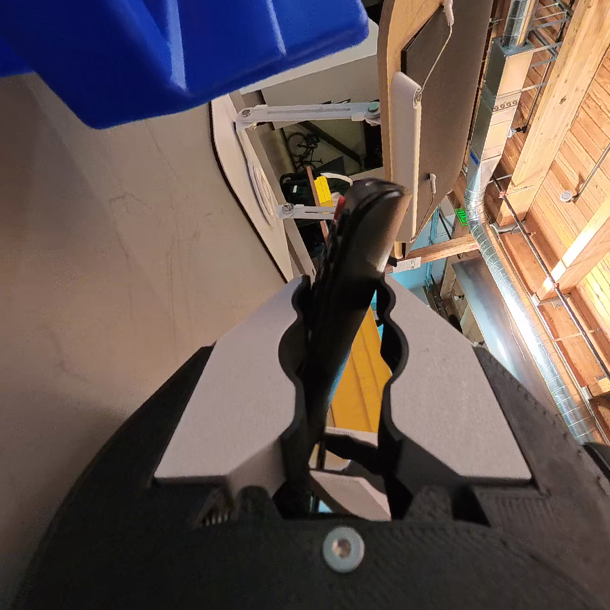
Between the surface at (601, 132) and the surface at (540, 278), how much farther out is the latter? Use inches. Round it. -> 51
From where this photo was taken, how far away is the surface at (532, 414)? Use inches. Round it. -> 3
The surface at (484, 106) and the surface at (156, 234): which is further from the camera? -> surface at (484, 106)
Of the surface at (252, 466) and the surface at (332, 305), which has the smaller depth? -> surface at (252, 466)
